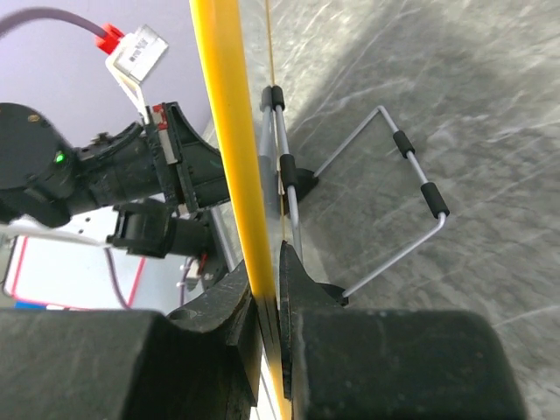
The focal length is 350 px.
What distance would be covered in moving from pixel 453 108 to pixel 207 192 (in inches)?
8.78

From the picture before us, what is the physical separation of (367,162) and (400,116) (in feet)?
0.164

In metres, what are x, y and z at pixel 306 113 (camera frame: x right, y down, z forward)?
(0.025, -0.119, 0.430)

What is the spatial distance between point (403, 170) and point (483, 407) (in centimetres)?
27.7

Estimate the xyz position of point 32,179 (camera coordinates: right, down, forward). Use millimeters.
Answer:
(-160, -18, 214)

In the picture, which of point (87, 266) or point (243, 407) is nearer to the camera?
point (243, 407)

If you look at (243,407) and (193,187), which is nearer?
(243,407)

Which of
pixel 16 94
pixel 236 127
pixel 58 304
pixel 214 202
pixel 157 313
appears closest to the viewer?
pixel 157 313

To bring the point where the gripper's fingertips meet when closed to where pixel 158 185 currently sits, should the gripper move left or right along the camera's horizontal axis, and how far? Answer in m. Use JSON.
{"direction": "left", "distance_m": 0.108}

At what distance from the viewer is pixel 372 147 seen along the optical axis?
0.324 metres

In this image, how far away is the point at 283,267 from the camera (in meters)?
0.113

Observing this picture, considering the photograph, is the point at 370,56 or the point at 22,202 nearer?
the point at 22,202

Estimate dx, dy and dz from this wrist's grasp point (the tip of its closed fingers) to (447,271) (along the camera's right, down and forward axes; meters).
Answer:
(0.118, 0.026, 0.091)

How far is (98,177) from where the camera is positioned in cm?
28.5

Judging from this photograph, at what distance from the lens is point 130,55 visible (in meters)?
0.268

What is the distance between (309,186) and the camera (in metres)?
0.384

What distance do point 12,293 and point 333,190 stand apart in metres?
0.896

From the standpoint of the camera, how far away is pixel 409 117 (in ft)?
0.969

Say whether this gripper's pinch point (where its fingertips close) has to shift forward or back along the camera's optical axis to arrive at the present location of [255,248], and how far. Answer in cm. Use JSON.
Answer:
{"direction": "back", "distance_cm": 6.7}

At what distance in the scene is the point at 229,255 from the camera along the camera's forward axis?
51.6 centimetres

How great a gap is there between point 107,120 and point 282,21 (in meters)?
0.407

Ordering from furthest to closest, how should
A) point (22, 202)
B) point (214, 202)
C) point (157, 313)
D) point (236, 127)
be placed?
point (214, 202), point (22, 202), point (236, 127), point (157, 313)

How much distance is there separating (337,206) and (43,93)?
612mm

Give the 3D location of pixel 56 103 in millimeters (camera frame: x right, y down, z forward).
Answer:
(-438, -198, 645)

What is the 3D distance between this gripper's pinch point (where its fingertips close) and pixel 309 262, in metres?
0.219

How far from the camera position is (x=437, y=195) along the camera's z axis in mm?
257

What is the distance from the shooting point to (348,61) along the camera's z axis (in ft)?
1.252
